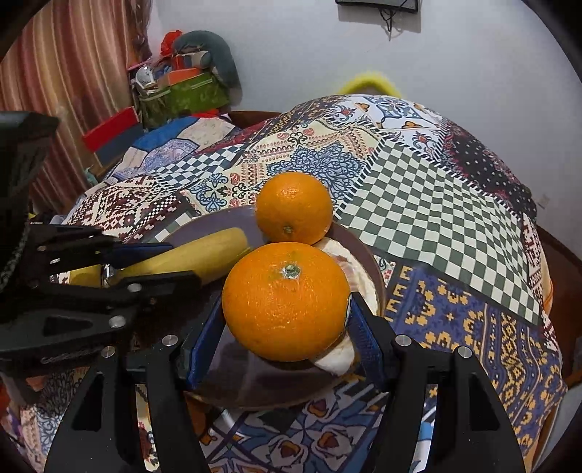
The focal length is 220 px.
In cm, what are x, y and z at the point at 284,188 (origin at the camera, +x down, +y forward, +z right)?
(-4.2, 17.3, 0.1)

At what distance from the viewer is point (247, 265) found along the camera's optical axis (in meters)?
0.10

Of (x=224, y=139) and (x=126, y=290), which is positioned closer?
(x=126, y=290)

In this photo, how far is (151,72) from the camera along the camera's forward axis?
1.10 meters

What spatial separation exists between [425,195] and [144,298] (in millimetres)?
292

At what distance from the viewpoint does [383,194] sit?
0.24 meters

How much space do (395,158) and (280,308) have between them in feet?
0.91

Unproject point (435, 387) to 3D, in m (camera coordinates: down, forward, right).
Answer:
(0.088, 0.091, 0.092)

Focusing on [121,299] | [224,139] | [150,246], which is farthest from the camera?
[224,139]

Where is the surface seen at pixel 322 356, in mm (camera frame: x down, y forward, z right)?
(61, 109, 21)

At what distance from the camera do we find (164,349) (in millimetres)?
66

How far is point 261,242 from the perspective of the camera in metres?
0.20

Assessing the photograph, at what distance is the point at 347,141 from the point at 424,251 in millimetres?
180

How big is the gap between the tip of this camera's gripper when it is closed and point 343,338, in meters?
0.04

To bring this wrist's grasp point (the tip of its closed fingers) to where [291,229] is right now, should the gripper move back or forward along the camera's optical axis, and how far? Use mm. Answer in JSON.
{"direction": "forward", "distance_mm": 45}

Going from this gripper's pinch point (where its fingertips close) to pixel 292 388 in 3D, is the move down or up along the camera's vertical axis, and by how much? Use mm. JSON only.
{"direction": "down", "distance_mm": 43}

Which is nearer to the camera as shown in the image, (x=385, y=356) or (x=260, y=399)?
(x=385, y=356)

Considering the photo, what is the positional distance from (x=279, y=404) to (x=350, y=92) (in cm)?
131.8

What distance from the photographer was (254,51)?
101.9 centimetres

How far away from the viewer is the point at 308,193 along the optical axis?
169mm

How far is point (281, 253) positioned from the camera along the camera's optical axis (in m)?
0.10

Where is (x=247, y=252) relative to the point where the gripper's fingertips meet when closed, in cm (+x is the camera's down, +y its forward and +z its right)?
(-2.8, 4.2, -2.9)

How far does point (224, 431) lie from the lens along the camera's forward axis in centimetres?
9.6

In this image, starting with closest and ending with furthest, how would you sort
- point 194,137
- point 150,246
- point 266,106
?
1. point 150,246
2. point 194,137
3. point 266,106

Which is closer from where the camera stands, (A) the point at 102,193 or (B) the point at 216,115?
(A) the point at 102,193

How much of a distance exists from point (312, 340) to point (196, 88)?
5.081ft

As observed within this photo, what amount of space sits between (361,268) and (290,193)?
7.7 centimetres
